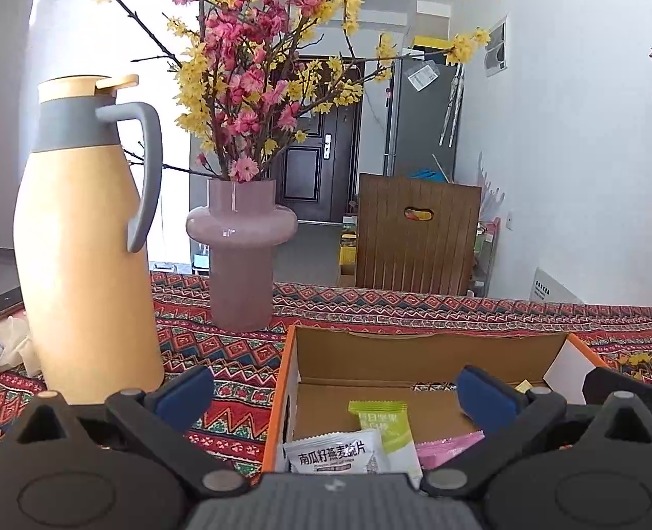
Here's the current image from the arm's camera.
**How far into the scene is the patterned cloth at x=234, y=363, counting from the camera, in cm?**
42.5

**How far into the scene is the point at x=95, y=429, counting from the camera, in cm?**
7.8

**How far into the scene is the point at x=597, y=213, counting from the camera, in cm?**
107.2

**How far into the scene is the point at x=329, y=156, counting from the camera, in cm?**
470.3

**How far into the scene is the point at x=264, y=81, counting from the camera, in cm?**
34.9

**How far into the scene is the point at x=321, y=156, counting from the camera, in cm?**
469.3

